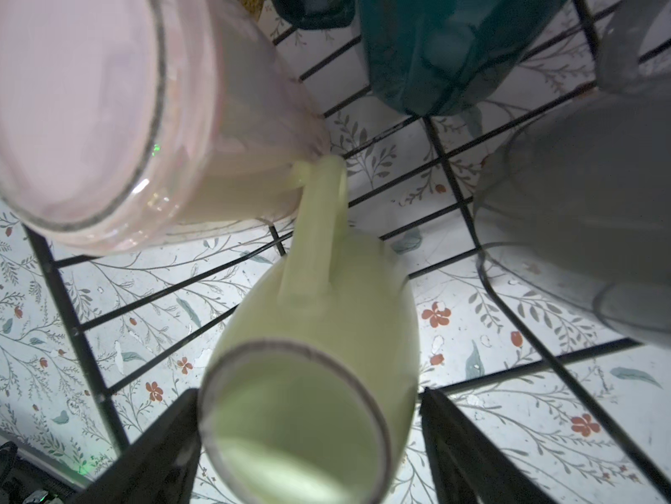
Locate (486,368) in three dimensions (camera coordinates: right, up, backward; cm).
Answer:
(9.8, -7.1, -19.5)

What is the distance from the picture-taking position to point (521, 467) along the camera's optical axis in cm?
20.0

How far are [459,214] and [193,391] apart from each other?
16.8 centimetres

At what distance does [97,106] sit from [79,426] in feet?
1.216

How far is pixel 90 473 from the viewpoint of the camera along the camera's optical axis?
0.286m

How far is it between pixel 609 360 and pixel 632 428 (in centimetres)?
4.1

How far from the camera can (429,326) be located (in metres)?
0.198

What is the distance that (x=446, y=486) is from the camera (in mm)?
85

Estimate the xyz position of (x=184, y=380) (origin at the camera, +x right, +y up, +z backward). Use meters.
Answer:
(-0.136, -0.107, -0.244)

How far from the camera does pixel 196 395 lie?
8.7cm

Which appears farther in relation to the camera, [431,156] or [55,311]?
[55,311]

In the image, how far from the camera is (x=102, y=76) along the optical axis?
58 mm

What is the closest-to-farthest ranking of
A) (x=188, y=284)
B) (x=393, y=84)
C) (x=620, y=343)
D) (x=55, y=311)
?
(x=393, y=84)
(x=620, y=343)
(x=188, y=284)
(x=55, y=311)

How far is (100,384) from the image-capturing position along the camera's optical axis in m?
0.102

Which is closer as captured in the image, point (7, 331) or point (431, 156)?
point (431, 156)

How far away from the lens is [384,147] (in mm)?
186

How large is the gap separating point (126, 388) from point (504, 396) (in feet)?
1.055

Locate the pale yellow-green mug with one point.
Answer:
(319,314)
